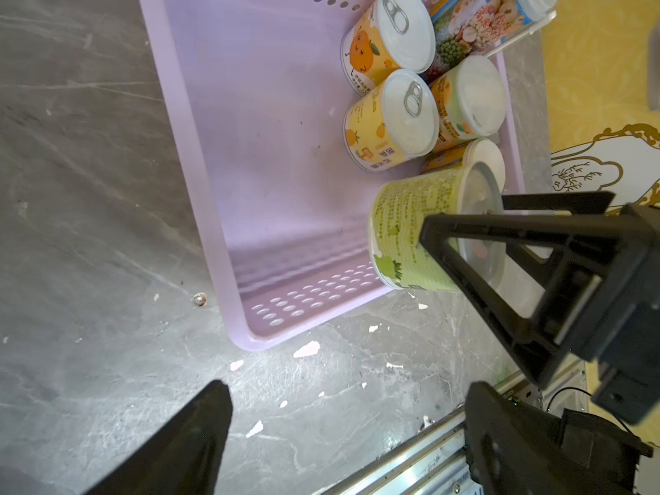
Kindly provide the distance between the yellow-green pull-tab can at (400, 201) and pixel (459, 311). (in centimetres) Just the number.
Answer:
27.0
